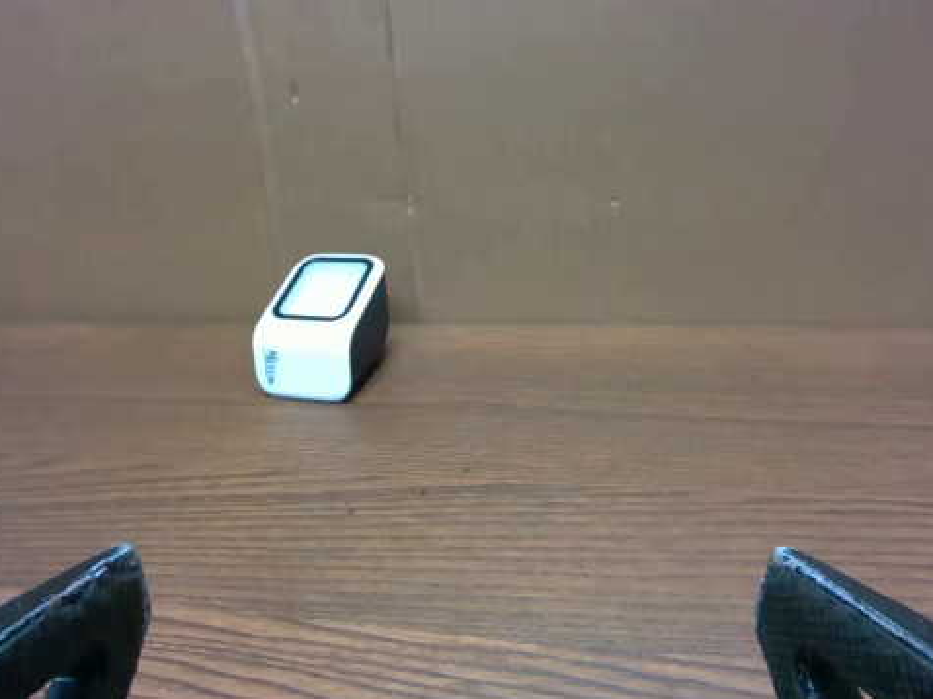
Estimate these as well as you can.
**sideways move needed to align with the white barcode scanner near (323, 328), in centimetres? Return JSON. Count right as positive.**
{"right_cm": -10}

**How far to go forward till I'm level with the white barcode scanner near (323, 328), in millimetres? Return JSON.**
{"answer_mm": 396}

